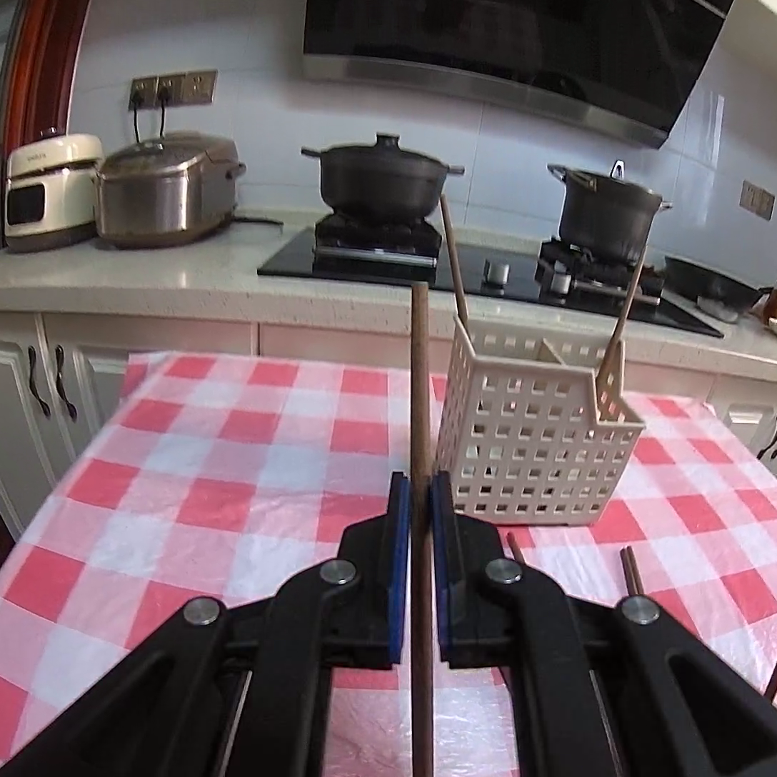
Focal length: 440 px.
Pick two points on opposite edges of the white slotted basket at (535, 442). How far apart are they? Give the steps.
True size ~ 15.7 cm
Edge pixels: (528, 524), (555, 334)
Size in the image = sqrt((555 - 528)**2 + (524 - 334)**2) = 192 px
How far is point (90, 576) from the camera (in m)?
0.219
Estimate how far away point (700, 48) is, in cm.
64.7
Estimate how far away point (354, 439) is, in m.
0.428
